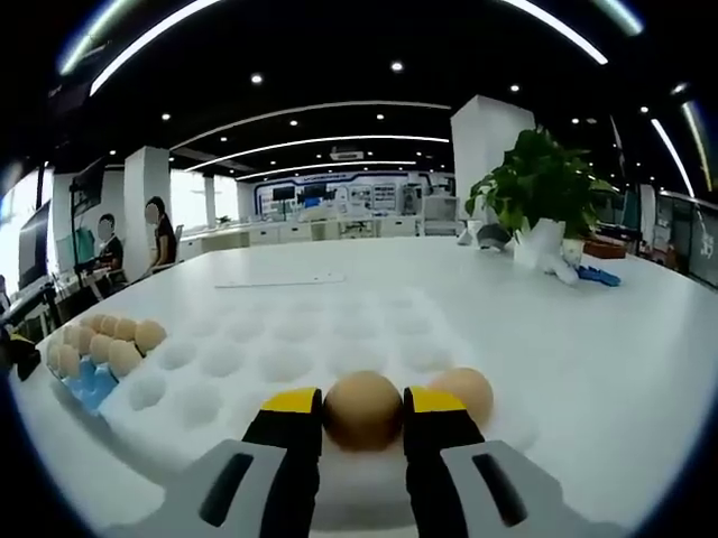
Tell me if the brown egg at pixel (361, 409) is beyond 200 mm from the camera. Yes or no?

no

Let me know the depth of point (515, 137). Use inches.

96.2

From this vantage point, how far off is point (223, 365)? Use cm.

15.4

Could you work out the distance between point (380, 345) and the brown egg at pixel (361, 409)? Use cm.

10.0

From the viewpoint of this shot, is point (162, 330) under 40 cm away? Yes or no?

yes

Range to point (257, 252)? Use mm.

850

